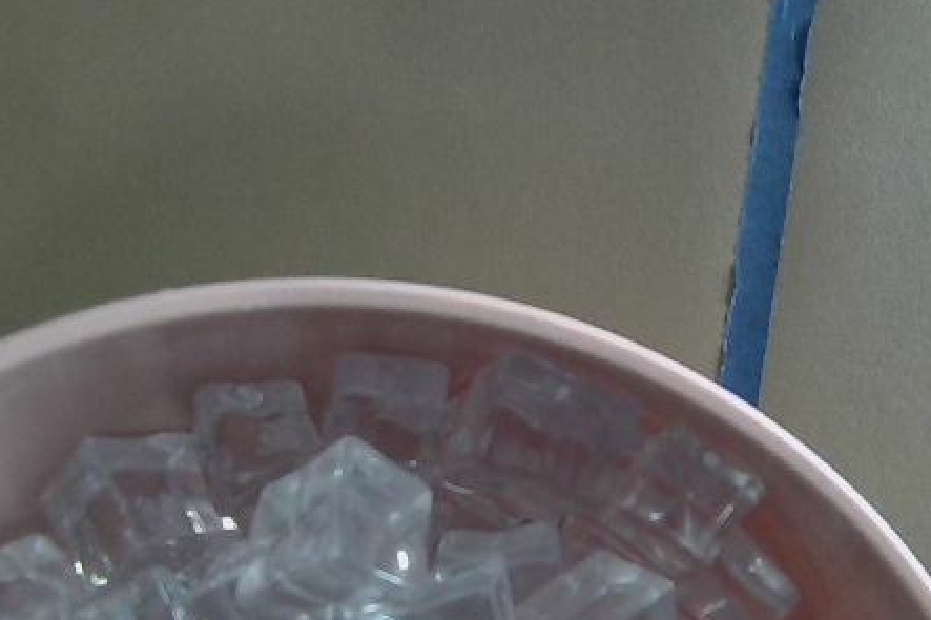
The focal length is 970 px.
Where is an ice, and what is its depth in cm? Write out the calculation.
Location: (257, 434)
Edge pixels: (203, 461), (314, 427)
Span in pixels = √((314 - 203)² + (461 - 427)²) = 116 px
Physical span ≈ 2.1 cm
Depth = focal length × physical span / span in pixels = 970 × 2.1 / 116 = 17.6 cm
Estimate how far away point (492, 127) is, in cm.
21.5
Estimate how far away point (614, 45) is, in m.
0.213
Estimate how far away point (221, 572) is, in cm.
16.9
